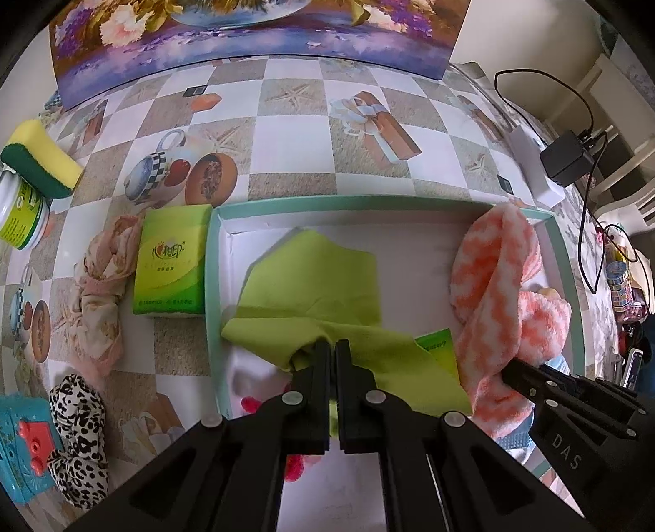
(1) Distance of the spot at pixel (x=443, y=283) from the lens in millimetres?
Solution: From where the picture was taken, the spot at pixel (x=443, y=283) is about 162 mm away.
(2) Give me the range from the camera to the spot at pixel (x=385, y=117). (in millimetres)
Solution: The z-distance from the camera to the spot at pixel (x=385, y=117) is 210 mm.
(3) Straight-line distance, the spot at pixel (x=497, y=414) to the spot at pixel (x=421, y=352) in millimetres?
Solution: The segment joining the spot at pixel (x=497, y=414) and the spot at pixel (x=421, y=352) has a length of 87 mm.
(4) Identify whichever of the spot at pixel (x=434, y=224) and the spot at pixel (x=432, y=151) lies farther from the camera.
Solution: Looking at the spot at pixel (x=434, y=224) and the spot at pixel (x=432, y=151), the one further back is the spot at pixel (x=432, y=151).
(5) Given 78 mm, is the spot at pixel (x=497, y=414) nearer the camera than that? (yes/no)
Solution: No
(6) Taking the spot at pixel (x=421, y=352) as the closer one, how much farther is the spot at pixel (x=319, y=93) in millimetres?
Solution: Subtracting the depth of the spot at pixel (x=421, y=352) from that of the spot at pixel (x=319, y=93) gives 97 mm.
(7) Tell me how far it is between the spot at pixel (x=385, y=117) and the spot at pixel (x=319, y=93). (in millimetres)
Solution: In the real scene, the spot at pixel (x=385, y=117) and the spot at pixel (x=319, y=93) are separated by 68 mm, point to point.
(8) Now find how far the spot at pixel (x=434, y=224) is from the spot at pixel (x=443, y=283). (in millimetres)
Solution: The distance from the spot at pixel (x=443, y=283) to the spot at pixel (x=434, y=224) is 44 mm.
